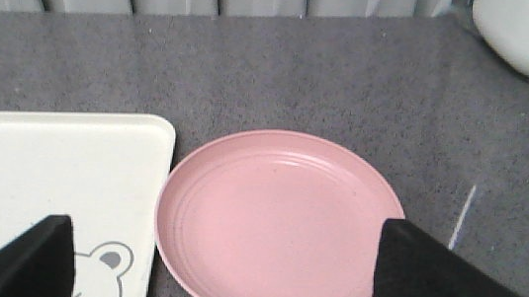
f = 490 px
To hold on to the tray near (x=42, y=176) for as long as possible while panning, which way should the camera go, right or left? left
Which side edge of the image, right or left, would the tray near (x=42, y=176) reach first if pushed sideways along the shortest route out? left
